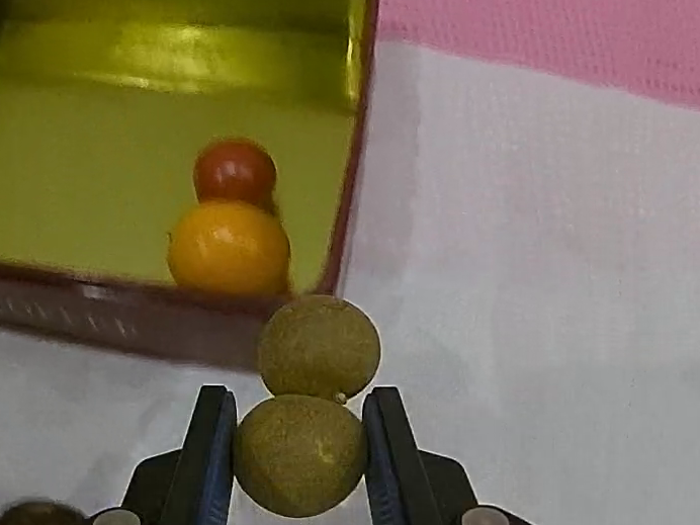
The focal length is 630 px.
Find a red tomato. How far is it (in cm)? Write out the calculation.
Position in the image: (230, 169)
Endpoints: (194, 167), (276, 176)
Span in the image = √((276 − 194)² + (176 − 167)²) = 82 px
Real span ≈ 3.1 cm
Depth = focal length × real span / span in the image = 630 × 3.1 / 82 = 23.8 cm
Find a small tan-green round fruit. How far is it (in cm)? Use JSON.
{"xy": [297, 447], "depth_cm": 10.6}
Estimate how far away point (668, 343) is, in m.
0.212
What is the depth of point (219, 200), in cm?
22.6
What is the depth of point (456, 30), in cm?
30.9
